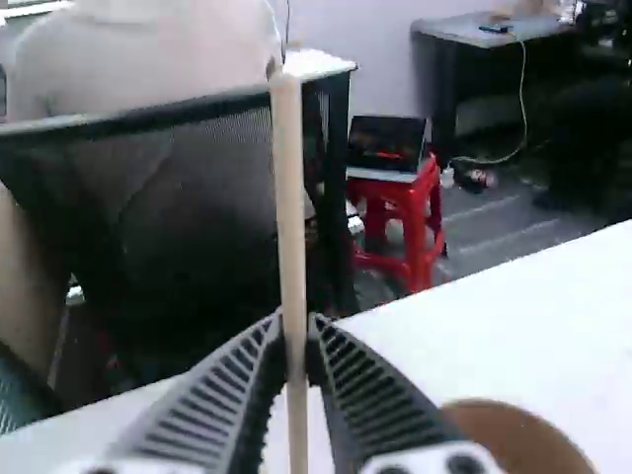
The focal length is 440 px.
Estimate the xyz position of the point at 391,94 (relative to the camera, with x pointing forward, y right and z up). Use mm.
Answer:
(2563, 435, 829)

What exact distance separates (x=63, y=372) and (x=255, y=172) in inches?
34.37

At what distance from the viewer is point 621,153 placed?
6.094ft

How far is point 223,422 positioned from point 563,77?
272.0cm

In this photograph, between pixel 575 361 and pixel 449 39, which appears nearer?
pixel 575 361

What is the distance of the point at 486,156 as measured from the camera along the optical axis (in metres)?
2.40

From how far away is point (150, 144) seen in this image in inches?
23.62

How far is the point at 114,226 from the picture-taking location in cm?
67.5

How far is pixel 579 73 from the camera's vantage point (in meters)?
2.02

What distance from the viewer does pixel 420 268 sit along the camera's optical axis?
152.2 cm

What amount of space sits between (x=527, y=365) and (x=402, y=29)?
7.755ft

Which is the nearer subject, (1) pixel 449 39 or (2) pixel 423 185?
(2) pixel 423 185

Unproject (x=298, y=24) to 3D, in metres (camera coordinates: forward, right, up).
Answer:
(2.257, -0.086, 1.082)

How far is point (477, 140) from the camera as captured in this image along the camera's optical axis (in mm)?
2509

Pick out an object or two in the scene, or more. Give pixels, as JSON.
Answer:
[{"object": "dark mesh chair", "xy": [149, 197]}, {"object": "red stool", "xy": [400, 211]}, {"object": "stick", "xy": [288, 197]}]

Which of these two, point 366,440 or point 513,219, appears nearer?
point 366,440

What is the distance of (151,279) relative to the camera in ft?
2.47

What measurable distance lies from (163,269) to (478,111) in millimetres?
2151
